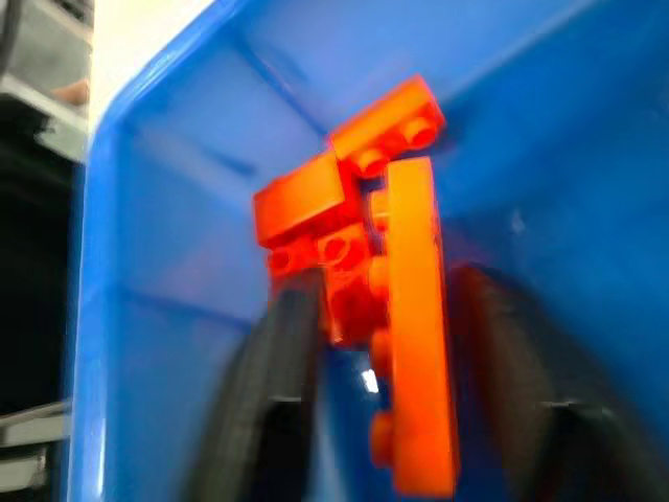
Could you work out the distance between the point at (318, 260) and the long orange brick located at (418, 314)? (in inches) Around 1.7 in.
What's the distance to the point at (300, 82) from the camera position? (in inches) 4.8 in.
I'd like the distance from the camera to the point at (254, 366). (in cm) Roughly 6.9 cm from the viewpoint.
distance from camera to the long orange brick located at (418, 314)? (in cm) Maybe 8.6 cm.
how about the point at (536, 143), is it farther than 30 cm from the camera No.
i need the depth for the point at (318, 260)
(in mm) Its depth is about 123 mm.
